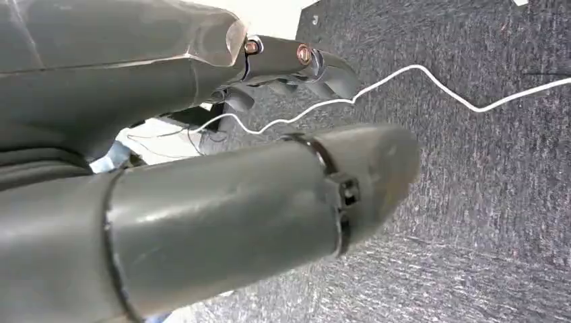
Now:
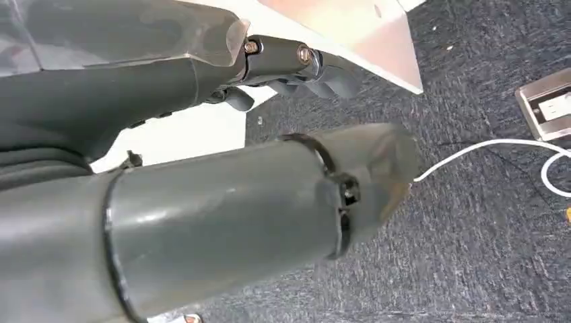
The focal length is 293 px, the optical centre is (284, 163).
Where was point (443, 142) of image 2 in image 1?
[530, 71]
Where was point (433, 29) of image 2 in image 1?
out of view
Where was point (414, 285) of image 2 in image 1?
[440, 217]
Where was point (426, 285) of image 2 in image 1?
[453, 220]
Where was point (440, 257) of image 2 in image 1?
[479, 196]
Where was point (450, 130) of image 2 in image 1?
[547, 57]
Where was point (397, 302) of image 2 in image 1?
[417, 229]
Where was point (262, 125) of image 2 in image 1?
[317, 26]
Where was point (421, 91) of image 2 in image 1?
[526, 1]
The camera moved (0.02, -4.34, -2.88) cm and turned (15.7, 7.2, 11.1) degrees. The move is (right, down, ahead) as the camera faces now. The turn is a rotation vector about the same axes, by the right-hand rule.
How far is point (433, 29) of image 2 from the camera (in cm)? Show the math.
Same point in image 1: out of view, so can't triangulate
Depth by eye ≈ 74.5 cm
